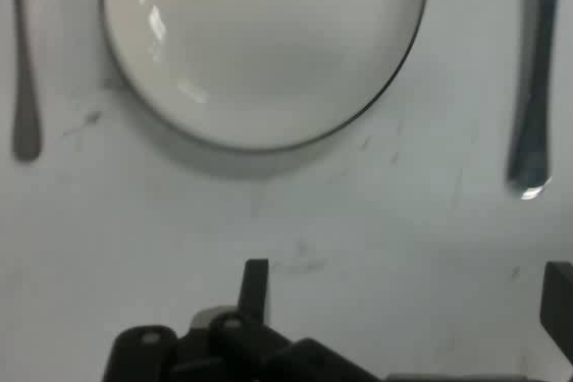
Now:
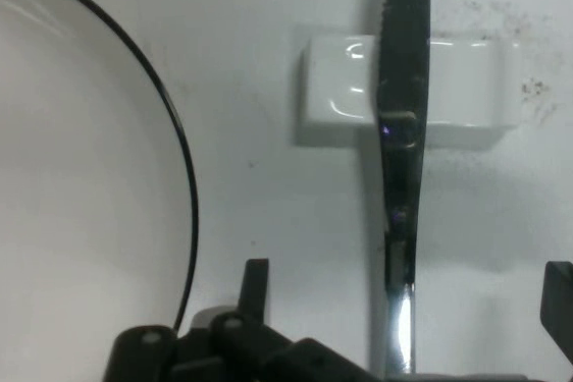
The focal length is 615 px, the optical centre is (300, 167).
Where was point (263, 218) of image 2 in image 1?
out of view
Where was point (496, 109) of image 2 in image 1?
out of view
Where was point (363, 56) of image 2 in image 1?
out of view
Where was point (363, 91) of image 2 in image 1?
out of view
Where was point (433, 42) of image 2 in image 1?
out of view
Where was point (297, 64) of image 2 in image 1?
out of view
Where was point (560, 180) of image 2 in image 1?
out of view
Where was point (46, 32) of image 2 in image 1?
out of view
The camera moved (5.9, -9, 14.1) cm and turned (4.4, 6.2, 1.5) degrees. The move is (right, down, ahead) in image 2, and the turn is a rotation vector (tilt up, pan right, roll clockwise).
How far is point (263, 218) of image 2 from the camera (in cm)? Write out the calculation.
In image 1: out of view, so can't triangulate
Depth by eye ≈ 21.3 cm
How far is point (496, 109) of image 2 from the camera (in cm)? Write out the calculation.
In image 1: out of view, so can't triangulate
Depth by eye ≈ 19.9 cm
